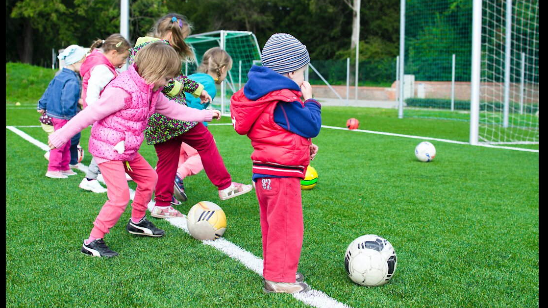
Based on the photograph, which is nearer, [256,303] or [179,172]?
[256,303]

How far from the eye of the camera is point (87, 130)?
13182 mm

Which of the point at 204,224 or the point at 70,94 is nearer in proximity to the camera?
the point at 204,224

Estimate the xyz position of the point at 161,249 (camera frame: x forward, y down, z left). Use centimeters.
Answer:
(413, 71, 84)

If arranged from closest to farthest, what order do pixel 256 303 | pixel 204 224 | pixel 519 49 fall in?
pixel 256 303
pixel 204 224
pixel 519 49

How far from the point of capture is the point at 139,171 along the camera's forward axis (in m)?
4.36

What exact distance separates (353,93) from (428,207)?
2839 cm

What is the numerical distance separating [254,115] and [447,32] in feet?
88.1

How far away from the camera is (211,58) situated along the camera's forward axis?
5.47 meters

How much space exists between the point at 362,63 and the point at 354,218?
2781cm

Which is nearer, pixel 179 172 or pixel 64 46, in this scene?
pixel 179 172

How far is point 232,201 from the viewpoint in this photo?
576 centimetres

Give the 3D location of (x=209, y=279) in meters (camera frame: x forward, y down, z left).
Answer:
(3.50, 0.79, 0.41)

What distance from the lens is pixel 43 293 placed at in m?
3.28

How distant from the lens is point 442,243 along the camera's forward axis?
432 centimetres

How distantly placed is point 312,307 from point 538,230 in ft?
8.74

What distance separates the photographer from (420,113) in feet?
67.7

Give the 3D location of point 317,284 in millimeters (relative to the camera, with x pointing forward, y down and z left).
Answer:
(3436, 804, -270)

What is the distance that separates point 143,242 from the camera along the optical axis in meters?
4.34

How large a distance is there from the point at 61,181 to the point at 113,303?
4116mm

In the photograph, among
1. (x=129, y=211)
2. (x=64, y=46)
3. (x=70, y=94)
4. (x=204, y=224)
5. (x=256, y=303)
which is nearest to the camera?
(x=256, y=303)

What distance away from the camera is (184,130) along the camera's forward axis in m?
5.00

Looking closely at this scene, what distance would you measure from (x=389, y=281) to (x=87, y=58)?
13.5 feet
